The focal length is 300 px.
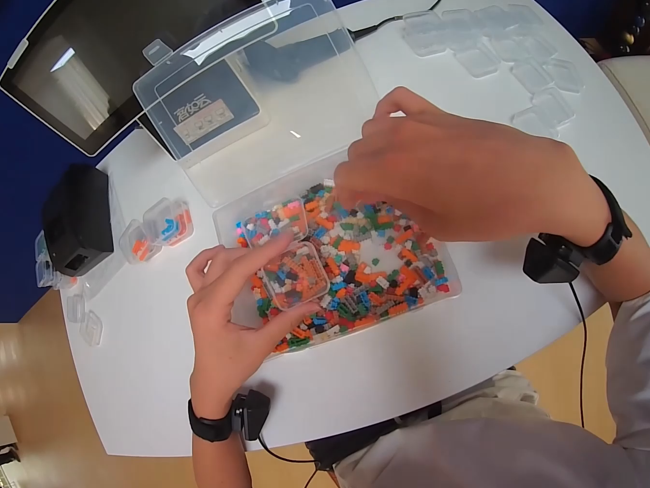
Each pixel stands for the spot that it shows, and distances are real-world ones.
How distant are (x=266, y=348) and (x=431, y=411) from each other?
0.267 m

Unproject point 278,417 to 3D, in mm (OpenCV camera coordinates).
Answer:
(-56, 215, 320)

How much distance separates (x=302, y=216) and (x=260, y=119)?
164 millimetres

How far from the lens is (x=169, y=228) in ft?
1.185

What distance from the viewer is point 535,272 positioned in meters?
0.184

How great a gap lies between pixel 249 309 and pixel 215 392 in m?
0.107

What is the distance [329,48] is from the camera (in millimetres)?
370

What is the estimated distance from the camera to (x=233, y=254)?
0.279 meters

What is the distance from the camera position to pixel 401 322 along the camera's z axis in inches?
11.66

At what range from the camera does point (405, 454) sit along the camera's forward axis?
0.299 metres

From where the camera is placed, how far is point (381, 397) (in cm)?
29.7

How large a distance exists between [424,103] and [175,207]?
0.346 meters

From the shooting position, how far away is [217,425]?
25.4 centimetres

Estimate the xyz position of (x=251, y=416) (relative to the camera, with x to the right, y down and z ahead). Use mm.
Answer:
(-80, 190, 281)

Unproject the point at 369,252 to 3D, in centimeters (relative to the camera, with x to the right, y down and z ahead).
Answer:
(4.9, 0.9, 32.6)

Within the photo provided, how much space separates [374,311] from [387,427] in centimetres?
22.0

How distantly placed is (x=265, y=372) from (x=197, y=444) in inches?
5.31

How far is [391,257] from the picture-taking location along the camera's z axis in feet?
1.046
